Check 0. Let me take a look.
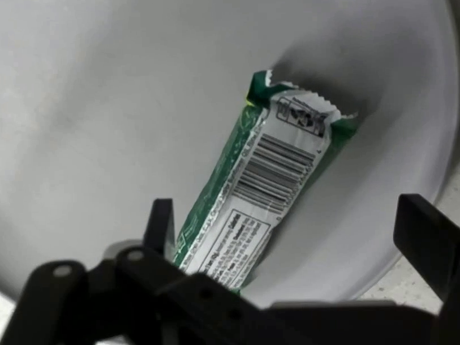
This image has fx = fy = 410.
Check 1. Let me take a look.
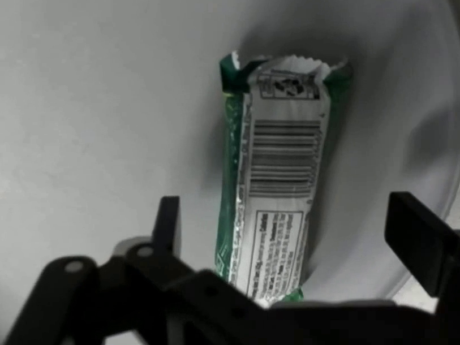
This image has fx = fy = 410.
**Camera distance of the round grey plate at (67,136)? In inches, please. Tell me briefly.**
6.8 inches or so.

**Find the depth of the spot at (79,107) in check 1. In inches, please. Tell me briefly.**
Estimated at 6.6 inches.

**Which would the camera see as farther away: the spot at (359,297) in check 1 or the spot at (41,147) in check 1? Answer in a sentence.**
The spot at (359,297) in check 1 is more distant.

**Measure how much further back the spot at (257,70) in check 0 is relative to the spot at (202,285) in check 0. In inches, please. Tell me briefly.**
Roughly 3.6 inches.

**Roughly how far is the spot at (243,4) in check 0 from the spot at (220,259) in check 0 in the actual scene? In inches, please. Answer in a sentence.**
I get 4.6 inches.

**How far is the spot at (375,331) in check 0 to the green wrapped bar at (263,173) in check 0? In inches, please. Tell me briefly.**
About 3.8 inches, straight-line.

